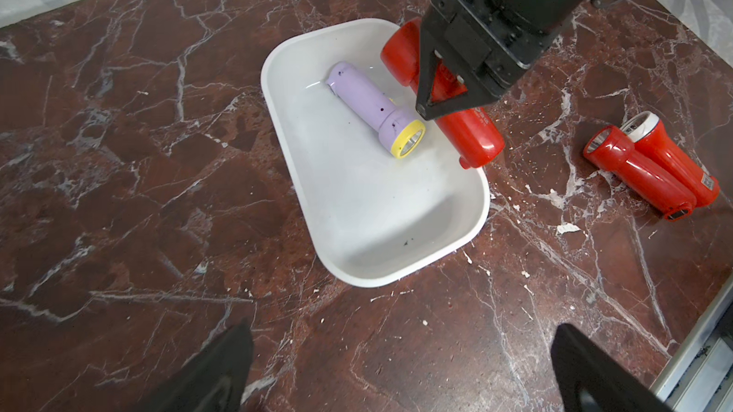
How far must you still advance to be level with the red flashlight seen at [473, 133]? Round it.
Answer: Roughly 7 inches.
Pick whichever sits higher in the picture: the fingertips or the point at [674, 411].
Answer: In the picture, the fingertips appear higher than the point at [674, 411].
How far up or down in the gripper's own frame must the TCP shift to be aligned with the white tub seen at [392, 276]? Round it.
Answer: Shift 4 inches down.
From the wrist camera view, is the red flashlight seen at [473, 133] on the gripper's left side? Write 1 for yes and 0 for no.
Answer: 0
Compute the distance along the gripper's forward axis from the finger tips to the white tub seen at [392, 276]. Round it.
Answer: 5 inches in the pointing direction.
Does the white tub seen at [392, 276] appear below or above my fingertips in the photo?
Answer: In the photo, the white tub seen at [392, 276] is above the fingertips.
